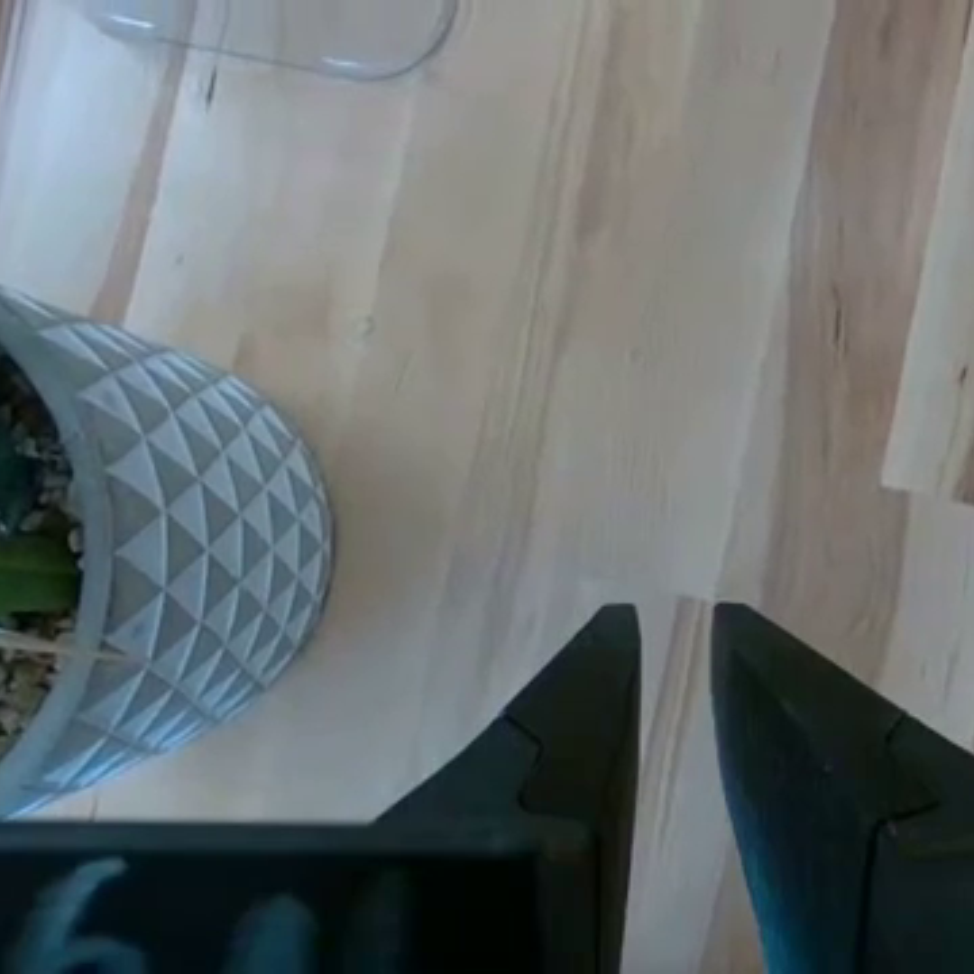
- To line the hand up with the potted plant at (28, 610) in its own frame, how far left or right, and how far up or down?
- Left by 12.8cm; down by 2.8cm.
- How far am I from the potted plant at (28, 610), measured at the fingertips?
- About 14.5cm.
